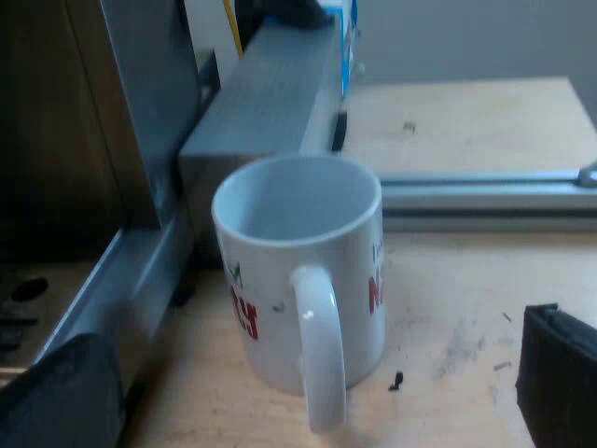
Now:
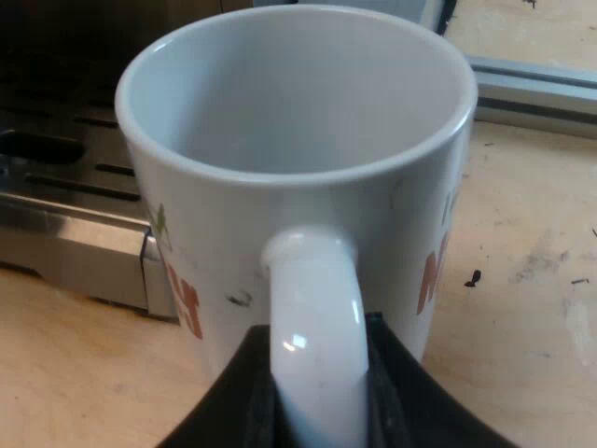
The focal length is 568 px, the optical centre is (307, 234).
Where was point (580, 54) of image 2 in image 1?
[459, 164]
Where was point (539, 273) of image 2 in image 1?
[460, 365]
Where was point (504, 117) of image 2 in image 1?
[399, 224]
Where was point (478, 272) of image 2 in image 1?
[399, 373]
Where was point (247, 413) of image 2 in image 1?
on the gripper
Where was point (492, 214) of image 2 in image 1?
[405, 314]
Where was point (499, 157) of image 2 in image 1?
[402, 261]
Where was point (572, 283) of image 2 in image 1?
[495, 369]
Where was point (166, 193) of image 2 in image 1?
moved
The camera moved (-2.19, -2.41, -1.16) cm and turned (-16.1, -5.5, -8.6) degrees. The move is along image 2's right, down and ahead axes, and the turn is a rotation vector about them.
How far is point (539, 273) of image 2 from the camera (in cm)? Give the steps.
Same point in image 1: (460, 365)
Lens distortion: small
Corrected for the turn = (460, 365) rotated by (16.1, 5.5, 8.6) degrees = (505, 230)
Parallax in y = 230 - 273 = -43 px
Pixels from centre = 230 - 234 = -4 px
Depth = (focal length × move down - pixels from centre × move ahead) / parallax = (568 × (-2.41) - (-4) × (-1.16)) / (-43) = (-1368.88 - 4.64) / (-43) = -1373.52 / (-43) = 31.9 cm
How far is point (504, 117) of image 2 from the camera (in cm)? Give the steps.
Same point in image 1: (399, 224)
Lens distortion: small
Corrected for the turn = (399, 224) rotated by (16.1, 5.5, 8.6) degrees = (474, 77)
Parallax in y = 77 - 117 = -40 px
Pixels from centre = 77 - 234 = -157 px
Depth = (focal length × move down - pixels from centre × move ahead) / parallax = (568 × (-2.41) - (-157) × (-1.16)) / (-40) = (-1368.88 - 182.12) / (-40) = -1551 / (-40) = 38.8 cm
